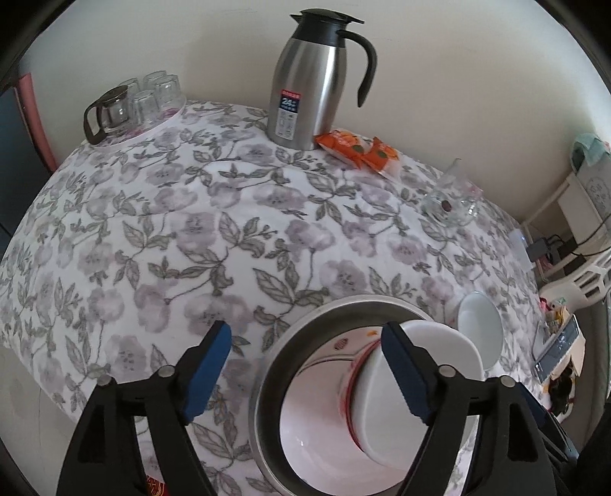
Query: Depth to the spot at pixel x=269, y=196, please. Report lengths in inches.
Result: about 13.4 in
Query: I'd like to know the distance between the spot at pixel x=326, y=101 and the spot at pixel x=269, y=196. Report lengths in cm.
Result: about 19.8 cm
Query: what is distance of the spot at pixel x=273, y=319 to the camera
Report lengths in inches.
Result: about 10.3 in
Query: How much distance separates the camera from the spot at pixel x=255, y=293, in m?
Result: about 0.271 m
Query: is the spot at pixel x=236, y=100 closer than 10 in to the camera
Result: no
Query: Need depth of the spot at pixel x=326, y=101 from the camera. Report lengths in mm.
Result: about 332 mm
